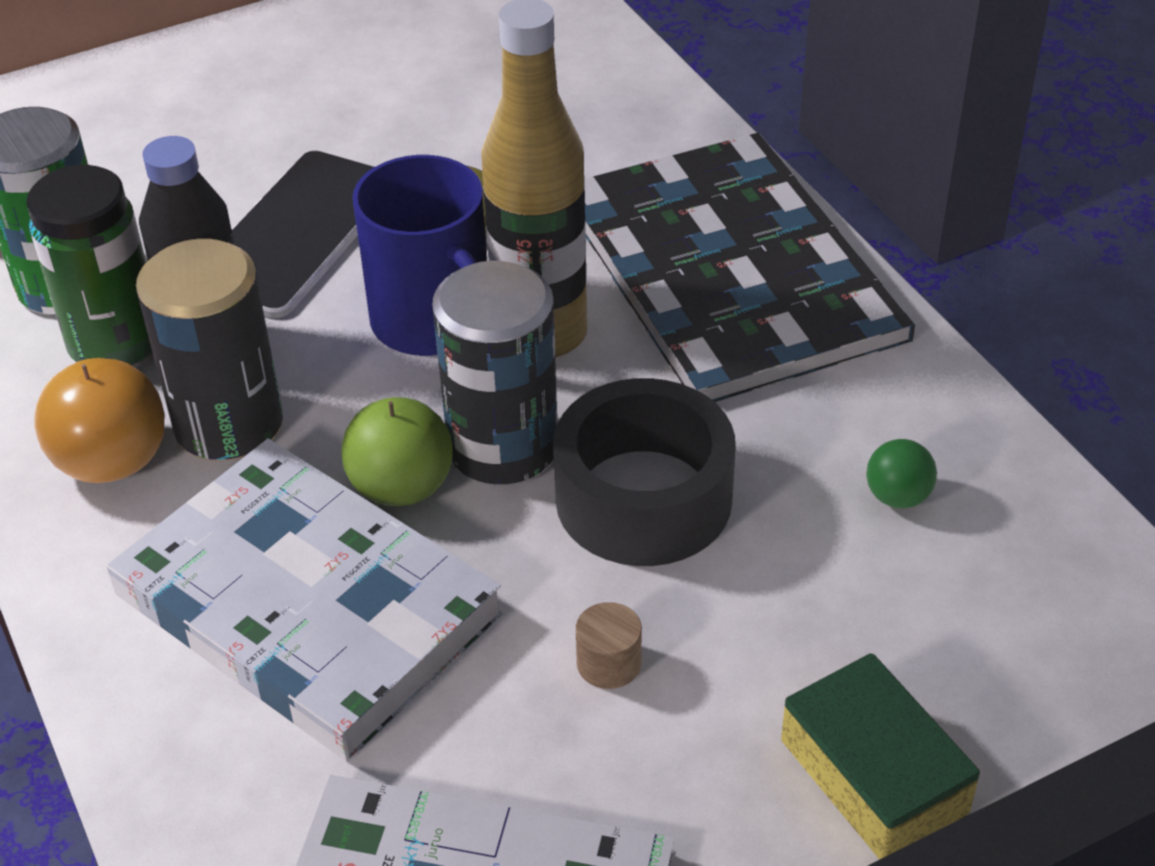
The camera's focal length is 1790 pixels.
Give an estimate of the distance between the jar at 90,262 and the sponge at 879,755. Answer in cm. No need to be exact.
about 54 centimeters
Give me the range from the camera to the can at 498,370. Answer in cm. No need to be exact.
about 98 centimeters
Need to know if the spot at 548,64 is further from the camera than the phone at 300,227.
no
